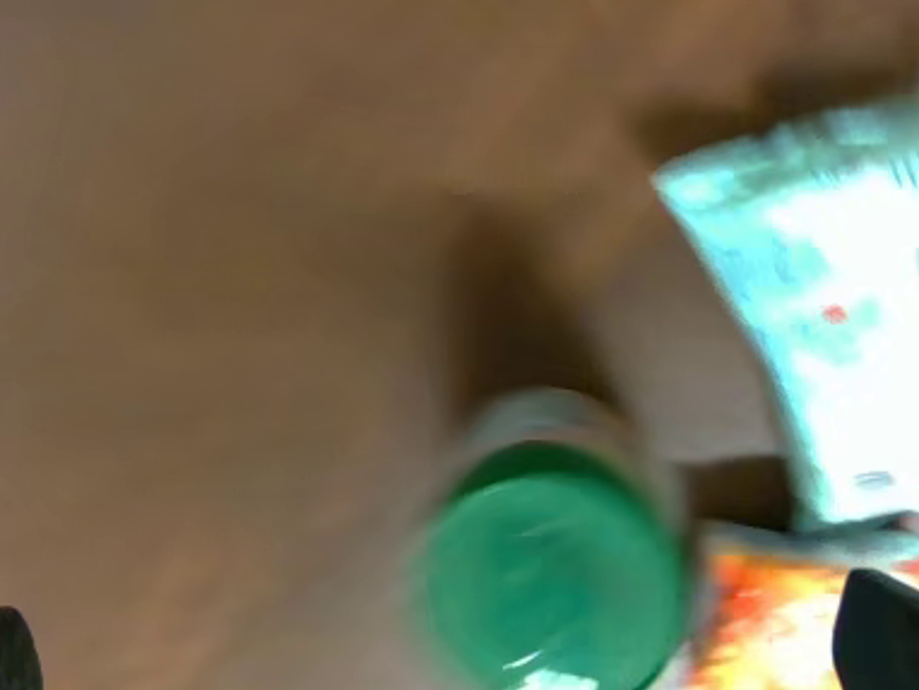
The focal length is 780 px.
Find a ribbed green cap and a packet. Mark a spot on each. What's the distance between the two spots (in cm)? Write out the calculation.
Ribbed green cap: pixel (552, 602), depth ~ 18.9 cm
Packet: pixel (850, 227), depth ~ 20.1 cm
Gap in the image plane ~ 12.2 cm
Depth gap = 20.1 - 18.9 = 1.2 cm
Total distance = sqrt(gap in the image plane**2 + depth gap**2) = sqrt(12.2**2 + 1.2**2) = 12.3 cm
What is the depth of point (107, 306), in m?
0.287
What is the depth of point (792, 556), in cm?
23.1
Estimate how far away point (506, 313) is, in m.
0.259
